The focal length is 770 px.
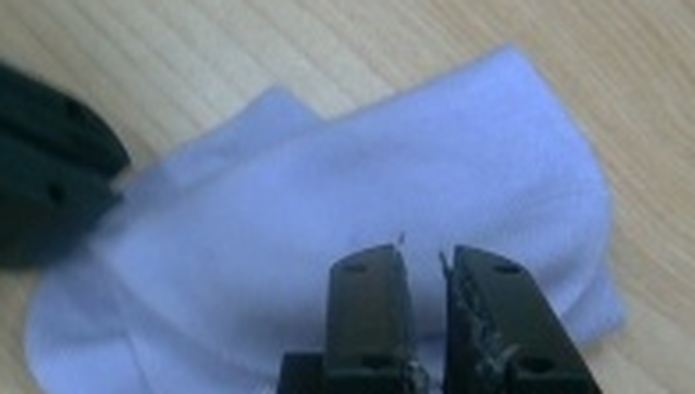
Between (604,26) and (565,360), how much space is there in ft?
0.411

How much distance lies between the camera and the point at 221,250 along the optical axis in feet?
0.373

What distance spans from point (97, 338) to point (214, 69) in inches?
2.60

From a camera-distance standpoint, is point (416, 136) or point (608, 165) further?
point (608, 165)

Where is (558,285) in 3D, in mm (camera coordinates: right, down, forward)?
(32, 13, 115)

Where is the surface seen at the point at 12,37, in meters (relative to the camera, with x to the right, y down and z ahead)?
(-0.072, -0.034, 0.169)

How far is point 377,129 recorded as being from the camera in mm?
127

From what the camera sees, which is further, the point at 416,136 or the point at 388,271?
the point at 416,136

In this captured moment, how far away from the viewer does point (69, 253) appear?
0.138m

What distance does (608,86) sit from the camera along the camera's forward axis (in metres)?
0.173

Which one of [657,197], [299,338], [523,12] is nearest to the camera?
[299,338]

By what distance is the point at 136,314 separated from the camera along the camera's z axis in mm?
118

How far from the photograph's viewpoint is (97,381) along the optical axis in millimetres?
127

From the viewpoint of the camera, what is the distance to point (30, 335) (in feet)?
0.441

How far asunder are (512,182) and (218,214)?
45 mm

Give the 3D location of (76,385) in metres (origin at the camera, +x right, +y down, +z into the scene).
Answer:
(-0.047, 0.032, 0.130)

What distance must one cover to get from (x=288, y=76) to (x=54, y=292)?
2.61 inches

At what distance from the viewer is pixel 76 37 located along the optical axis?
170mm

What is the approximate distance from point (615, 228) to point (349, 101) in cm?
6.1

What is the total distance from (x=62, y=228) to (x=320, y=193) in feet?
0.134

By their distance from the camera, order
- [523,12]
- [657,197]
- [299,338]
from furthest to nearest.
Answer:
[523,12]
[657,197]
[299,338]

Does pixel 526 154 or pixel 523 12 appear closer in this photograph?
pixel 526 154

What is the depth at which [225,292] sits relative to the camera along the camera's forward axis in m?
0.110
